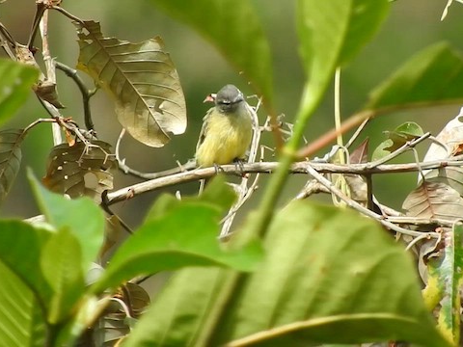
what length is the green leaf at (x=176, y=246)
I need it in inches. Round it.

4 in.

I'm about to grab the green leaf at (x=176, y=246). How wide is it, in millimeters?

Around 37 mm, I'd say.

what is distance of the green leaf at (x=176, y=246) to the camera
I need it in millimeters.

Depth: 758 mm.

